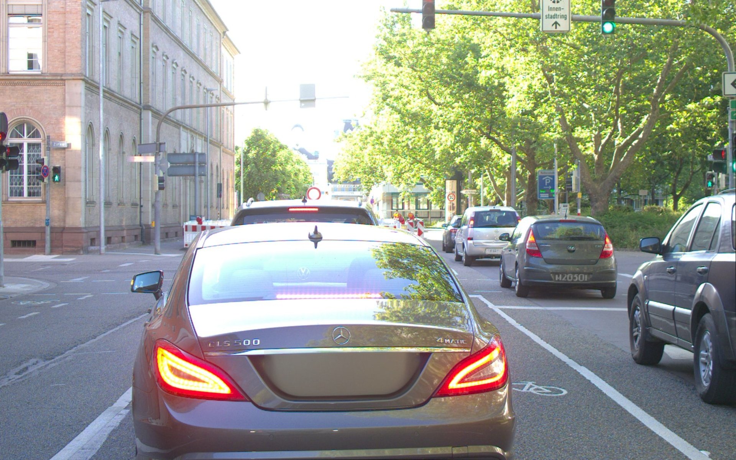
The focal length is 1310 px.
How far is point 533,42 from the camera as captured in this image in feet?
155

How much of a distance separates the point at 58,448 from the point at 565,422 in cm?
364

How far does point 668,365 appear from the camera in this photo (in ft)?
41.9

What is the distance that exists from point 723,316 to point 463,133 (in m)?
69.7

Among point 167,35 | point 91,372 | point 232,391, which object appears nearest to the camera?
point 232,391

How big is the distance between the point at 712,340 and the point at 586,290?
12479mm

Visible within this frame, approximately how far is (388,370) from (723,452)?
3613mm

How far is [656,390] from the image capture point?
11.4m

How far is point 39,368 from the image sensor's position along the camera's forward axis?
515 inches

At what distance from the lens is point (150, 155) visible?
4799cm

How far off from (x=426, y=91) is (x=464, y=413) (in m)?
70.8

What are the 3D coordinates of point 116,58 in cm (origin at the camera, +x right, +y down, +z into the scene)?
(-928, -619, 4898)

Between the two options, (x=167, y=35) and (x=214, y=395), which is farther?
(x=167, y=35)

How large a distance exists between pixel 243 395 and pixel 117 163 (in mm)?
45000

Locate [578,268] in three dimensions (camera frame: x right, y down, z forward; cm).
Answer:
(366, 73, 2256)

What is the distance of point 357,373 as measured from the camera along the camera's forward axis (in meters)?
5.74

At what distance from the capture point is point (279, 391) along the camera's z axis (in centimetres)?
567

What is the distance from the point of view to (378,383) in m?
5.76

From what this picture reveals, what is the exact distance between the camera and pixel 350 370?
18.7 ft

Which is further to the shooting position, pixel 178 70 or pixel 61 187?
pixel 178 70

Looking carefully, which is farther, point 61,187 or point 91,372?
point 61,187

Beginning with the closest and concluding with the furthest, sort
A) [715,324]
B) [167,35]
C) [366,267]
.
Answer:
[366,267] → [715,324] → [167,35]

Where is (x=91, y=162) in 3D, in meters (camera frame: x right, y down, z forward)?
(-9.24, -2.09, 44.30)
